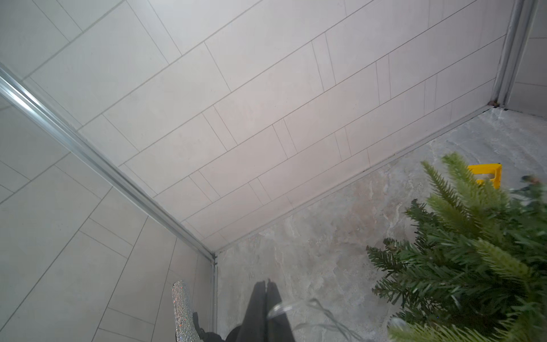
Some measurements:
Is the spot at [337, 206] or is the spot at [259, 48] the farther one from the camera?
The spot at [337, 206].
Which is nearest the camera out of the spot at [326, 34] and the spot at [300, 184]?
The spot at [326, 34].
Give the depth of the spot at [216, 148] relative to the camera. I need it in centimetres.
Approx. 61.1 cm.
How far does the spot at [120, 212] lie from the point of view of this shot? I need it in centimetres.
Approx. 49.5 cm.
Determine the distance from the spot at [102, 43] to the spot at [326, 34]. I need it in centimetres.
Approx. 52.5 cm.
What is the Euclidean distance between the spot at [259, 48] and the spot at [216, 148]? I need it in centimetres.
Approx. 28.9 cm.
